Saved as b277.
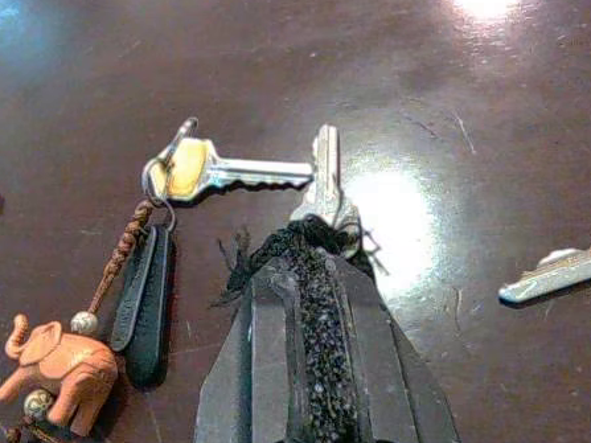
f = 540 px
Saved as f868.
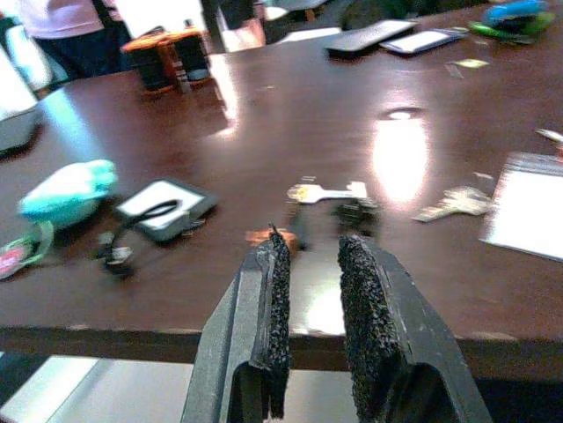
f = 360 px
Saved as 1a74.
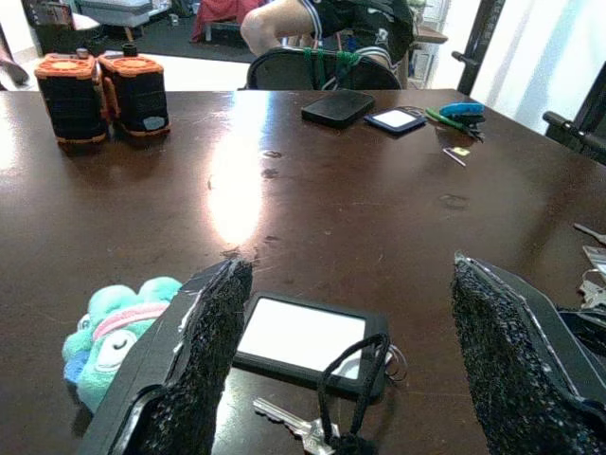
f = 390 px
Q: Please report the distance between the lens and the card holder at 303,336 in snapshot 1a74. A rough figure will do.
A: About 27 cm from the camera.
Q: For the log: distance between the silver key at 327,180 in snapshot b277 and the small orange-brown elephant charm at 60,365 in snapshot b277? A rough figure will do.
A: Roughly 8 cm in a straight line.
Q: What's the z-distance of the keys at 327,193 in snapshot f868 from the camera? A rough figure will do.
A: Roughly 32 cm from the viewpoint.
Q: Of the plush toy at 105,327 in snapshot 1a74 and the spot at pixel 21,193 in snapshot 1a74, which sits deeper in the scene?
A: The spot at pixel 21,193 in snapshot 1a74 is the farther one.
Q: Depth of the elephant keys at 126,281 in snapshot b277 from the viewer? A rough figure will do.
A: Somewhere near 14 cm.
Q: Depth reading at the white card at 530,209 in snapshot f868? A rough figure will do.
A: It's roughly 26 cm from the lens.
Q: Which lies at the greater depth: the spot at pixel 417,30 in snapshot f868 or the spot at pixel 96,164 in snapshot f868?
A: Farther: the spot at pixel 417,30 in snapshot f868
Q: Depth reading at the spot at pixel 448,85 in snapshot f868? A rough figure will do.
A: 47 cm.
